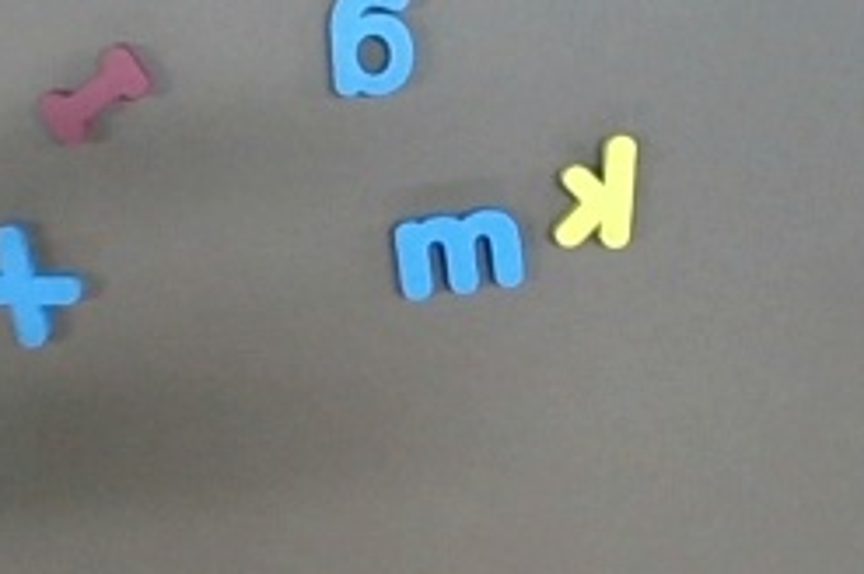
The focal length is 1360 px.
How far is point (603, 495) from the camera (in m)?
0.42
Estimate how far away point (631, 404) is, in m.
0.42
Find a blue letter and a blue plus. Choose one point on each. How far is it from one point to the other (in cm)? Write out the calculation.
Blue letter: pixel (470, 236), depth ≈ 40.4 cm
Blue plus: pixel (19, 288), depth ≈ 40.8 cm
Difference in the image plane ≈ 13.6 cm
Depth difference = 40.8 - 40.4 = 0.4 cm
Distance = √(difference in the image plane² + depth difference²) = √(13.6² + 0.4²) = 13.6 cm
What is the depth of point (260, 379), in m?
0.42
